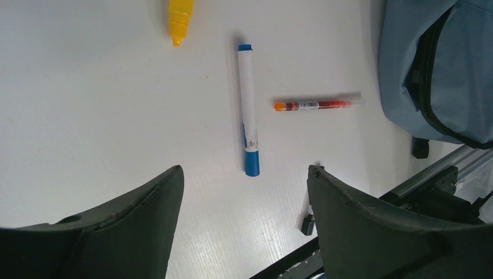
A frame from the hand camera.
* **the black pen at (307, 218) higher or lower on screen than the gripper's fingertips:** Lower
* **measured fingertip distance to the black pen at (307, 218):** 250 millimetres
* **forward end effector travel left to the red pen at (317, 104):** 148 millimetres
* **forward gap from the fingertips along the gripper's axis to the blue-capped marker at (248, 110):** 113 millimetres
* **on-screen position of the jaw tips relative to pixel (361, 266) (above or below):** Above
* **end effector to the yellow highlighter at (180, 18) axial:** 132 millimetres
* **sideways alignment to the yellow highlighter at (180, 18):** 55 millimetres to the left
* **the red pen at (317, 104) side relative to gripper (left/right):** Right
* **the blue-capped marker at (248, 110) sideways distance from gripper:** 3 millimetres to the right
